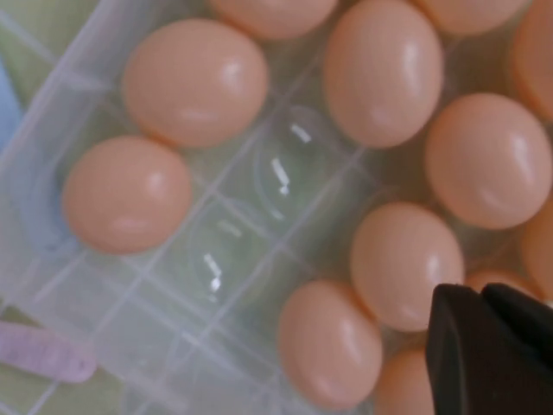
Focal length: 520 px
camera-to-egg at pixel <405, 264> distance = 20 cm
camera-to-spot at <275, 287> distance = 24 cm
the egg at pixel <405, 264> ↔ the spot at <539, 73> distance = 8 cm
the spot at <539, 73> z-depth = 19 cm
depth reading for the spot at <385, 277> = 20 cm
